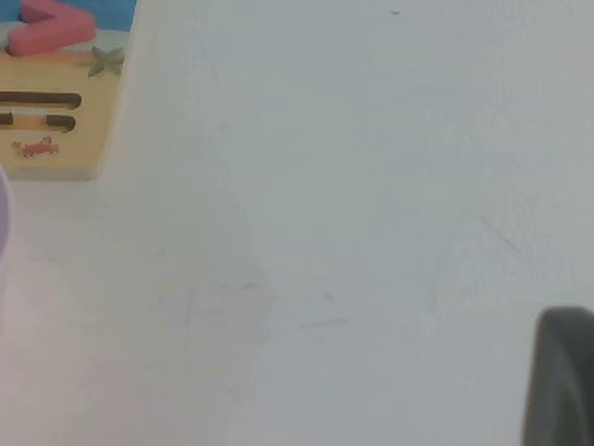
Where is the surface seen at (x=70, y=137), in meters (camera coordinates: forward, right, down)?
(0.342, -0.078, -0.030)

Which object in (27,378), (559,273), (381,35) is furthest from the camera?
(381,35)

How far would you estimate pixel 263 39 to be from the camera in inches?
15.67

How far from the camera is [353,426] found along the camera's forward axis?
263mm

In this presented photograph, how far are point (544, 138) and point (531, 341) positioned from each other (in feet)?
0.311

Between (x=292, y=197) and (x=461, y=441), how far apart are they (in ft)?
0.335

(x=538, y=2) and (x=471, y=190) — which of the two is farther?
(x=538, y=2)

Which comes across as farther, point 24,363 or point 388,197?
point 388,197

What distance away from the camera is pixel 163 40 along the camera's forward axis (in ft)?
1.294

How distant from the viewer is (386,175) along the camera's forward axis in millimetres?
338

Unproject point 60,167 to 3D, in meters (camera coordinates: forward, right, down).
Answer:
(0.330, -0.079, -0.019)

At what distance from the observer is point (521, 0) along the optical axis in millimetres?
425

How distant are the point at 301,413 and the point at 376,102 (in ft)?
0.468

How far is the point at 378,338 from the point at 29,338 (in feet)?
0.322

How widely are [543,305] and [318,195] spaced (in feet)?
0.256

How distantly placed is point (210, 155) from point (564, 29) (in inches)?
6.35

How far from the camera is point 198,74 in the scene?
0.379 m

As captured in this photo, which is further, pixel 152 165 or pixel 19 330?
pixel 152 165

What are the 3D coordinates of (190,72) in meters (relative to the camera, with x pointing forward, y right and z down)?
(0.379, -0.040, -0.058)

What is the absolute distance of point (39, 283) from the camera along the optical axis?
0.295m

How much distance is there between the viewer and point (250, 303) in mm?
293

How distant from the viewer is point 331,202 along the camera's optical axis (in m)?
0.327

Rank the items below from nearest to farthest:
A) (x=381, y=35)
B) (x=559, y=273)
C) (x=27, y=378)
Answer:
(x=27, y=378), (x=559, y=273), (x=381, y=35)
